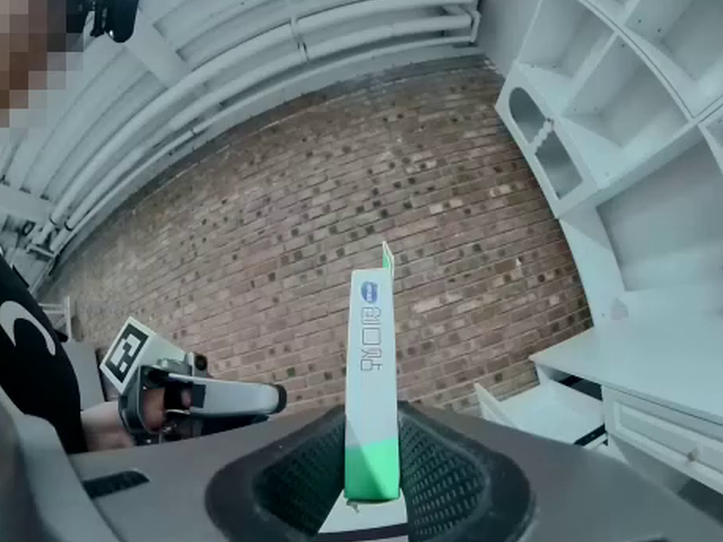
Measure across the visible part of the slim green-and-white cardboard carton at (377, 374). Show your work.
True size ~ 2.3 cm
Edges: (347, 374), (396, 374)
Apparent size = 396 - 347 = 49 px
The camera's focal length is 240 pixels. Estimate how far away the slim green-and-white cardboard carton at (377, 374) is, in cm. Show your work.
Distance from the camera = focal length * true size / apparent size = 240 * 2.3 / 49 = 11.3 cm
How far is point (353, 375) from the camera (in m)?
0.11
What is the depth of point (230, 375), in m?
1.09
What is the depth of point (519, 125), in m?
0.86
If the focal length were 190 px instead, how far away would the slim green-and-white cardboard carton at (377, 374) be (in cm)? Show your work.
Distance from the camera = focal length * true size / apparent size = 190 * 2.3 / 49 = 8.9 cm
